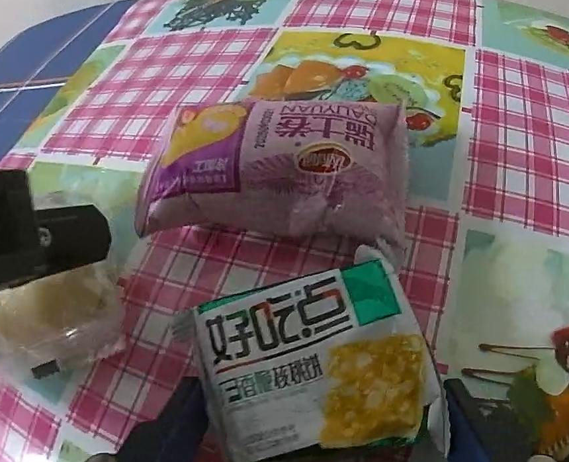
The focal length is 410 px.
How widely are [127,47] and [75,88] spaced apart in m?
0.051

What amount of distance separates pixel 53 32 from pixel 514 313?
514 millimetres

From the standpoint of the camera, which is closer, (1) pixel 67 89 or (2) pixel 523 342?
(2) pixel 523 342

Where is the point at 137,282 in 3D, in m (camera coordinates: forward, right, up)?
(0.159, -0.060, -0.020)

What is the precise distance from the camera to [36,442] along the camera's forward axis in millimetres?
125

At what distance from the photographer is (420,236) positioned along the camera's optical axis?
14.6 centimetres

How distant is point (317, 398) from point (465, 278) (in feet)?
0.239

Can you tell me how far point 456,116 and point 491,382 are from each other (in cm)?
12.3

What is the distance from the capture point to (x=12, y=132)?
0.260m

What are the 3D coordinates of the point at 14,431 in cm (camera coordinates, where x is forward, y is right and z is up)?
(12.8, -11.7, -7.9)

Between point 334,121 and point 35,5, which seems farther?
point 35,5

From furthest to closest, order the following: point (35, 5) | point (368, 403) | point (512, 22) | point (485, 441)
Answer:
point (35, 5) → point (512, 22) → point (368, 403) → point (485, 441)

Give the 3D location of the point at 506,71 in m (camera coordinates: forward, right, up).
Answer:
(0.190, 0.120, 0.092)

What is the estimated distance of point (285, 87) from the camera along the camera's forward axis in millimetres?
206

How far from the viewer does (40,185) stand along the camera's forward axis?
20.9cm

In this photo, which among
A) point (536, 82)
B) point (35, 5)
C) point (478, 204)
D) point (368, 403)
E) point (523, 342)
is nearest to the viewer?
point (368, 403)

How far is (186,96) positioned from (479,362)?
198mm

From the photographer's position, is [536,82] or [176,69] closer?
[536,82]

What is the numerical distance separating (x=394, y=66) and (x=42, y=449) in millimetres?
245

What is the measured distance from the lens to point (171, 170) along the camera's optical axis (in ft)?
0.466

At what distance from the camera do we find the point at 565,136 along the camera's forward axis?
0.524 ft

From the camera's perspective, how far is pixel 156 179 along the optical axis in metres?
0.145

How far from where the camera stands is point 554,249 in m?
0.132
